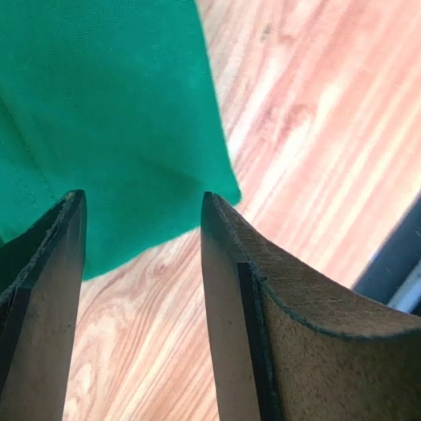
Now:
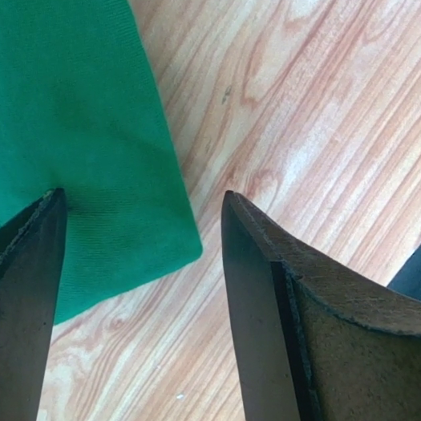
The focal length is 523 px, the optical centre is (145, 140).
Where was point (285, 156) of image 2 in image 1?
[319, 90]
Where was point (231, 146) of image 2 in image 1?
[269, 83]
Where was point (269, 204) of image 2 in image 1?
[303, 138]
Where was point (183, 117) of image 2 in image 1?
[224, 57]
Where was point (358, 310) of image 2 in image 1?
on the gripper
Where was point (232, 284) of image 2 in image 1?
on the gripper
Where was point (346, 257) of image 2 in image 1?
[371, 184]
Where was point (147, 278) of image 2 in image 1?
[190, 225]
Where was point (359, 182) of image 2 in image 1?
[385, 110]
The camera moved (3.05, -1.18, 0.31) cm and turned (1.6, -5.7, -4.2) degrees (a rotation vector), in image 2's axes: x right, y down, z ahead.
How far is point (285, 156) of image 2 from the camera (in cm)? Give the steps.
Match in image 1: (319, 90)
Lens distortion: small
Without the rotation = (319, 90) rotated by (-1.6, 5.7, 4.2) degrees = (381, 118)
Parallax in x = 381 − 285 = 96 px
Pixels from centre = 381 − 145 = 236 px
Depth = (focal length × move right − pixels from centre × move ahead) ÷ parallax = (523 × 3.05 − 236 × 0.31) ÷ 96 = (1595.15 − 73.16) ÷ 96 = 1521.99 ÷ 96 = 15.9 cm
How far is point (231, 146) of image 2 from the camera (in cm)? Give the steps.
Match in image 1: (269, 83)
Lens distortion: small
Without the rotation = (269, 83) rotated by (-1.6, 5.7, 4.2) degrees = (329, 108)
Parallax in x = 329 − 231 = 98 px
Pixels from centre = 329 − 145 = 184 px
Depth = (focal length × move right − pixels from centre × move ahead) ÷ parallax = (523 × 3.05 − 184 × 0.31) ÷ 98 = (1595.15 − 57.04) ÷ 98 = 1538.11 ÷ 98 = 15.7 cm
